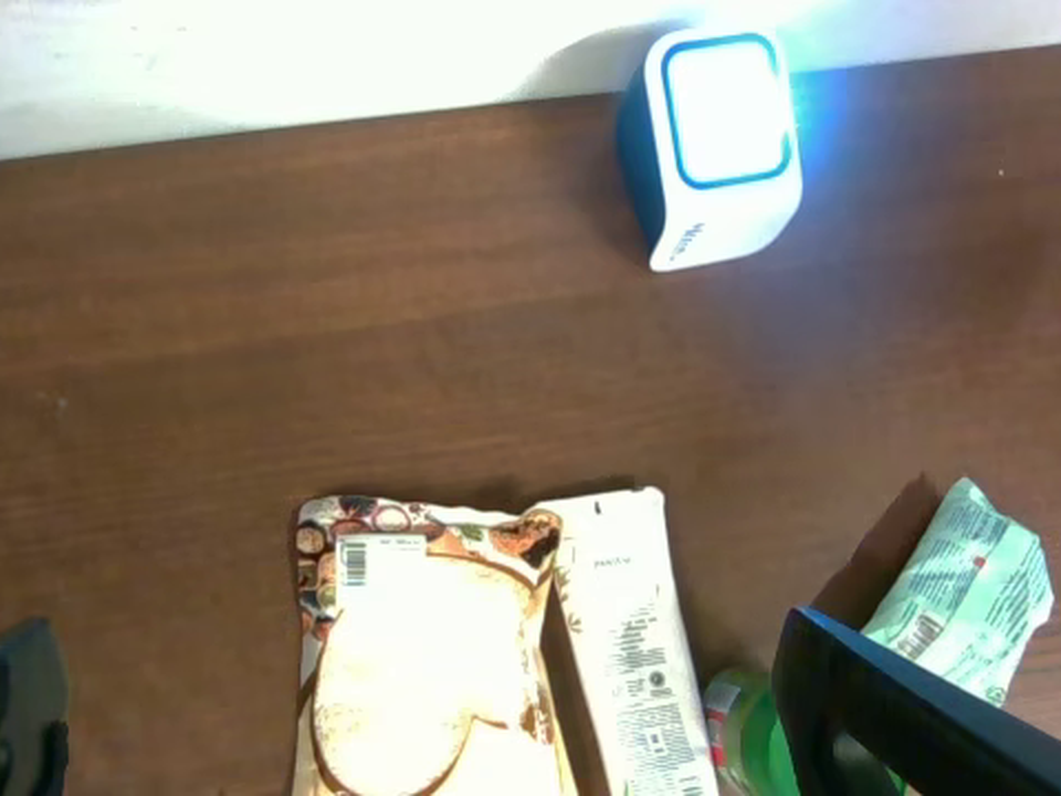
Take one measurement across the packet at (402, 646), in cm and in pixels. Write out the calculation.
Actual size ~ 12.8 cm
Opposite edges: (303, 646), (538, 646)
Size in the image = 538 - 303 = 235 px
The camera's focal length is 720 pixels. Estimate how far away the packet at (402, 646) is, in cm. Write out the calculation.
Depth = focal length * actual size / size in the image = 720 * 12.8 / 235 = 39.2 cm
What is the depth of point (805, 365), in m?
0.465
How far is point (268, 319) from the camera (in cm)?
45.0
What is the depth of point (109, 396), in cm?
43.1
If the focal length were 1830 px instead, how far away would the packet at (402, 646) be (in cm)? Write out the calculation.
Depth = focal length * actual size / size in the image = 1830 * 12.8 / 235 = 99.7 cm
